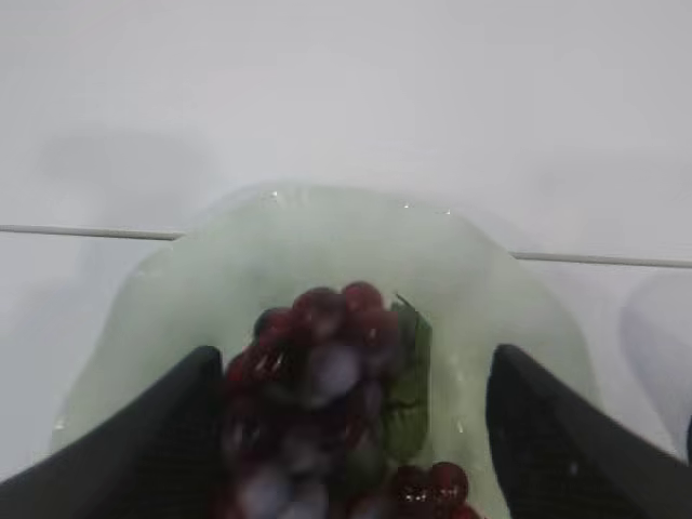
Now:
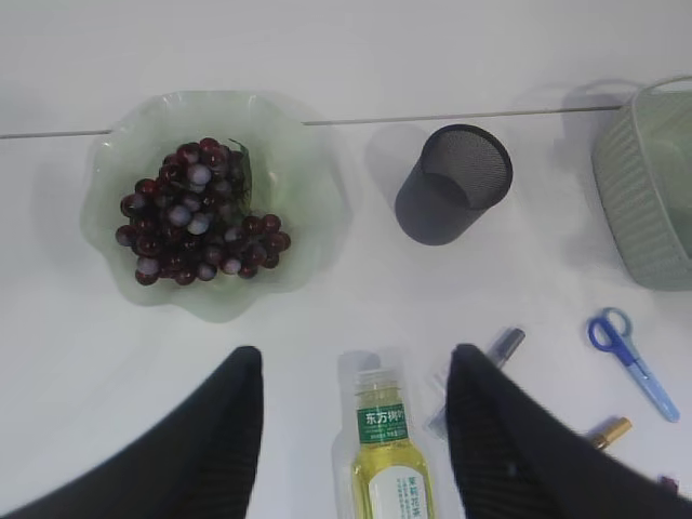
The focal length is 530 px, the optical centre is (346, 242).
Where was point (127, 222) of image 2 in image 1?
hidden
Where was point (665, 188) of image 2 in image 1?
out of view
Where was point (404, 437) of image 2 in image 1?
out of view
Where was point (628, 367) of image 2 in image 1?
out of view
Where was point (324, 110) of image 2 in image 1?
[543, 234]
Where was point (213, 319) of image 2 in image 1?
out of view
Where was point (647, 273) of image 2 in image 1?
out of view
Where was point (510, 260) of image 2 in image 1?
out of view
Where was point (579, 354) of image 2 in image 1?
out of view
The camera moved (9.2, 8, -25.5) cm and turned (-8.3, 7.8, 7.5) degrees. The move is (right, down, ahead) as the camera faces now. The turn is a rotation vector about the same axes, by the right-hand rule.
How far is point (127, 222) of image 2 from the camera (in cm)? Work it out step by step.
Match in image 1: hidden, so can't triangulate
Depth ≈ 47.0 cm
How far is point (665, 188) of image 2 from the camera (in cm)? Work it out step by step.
Match in image 1: out of view, so can't triangulate
Depth ≈ 61.7 cm
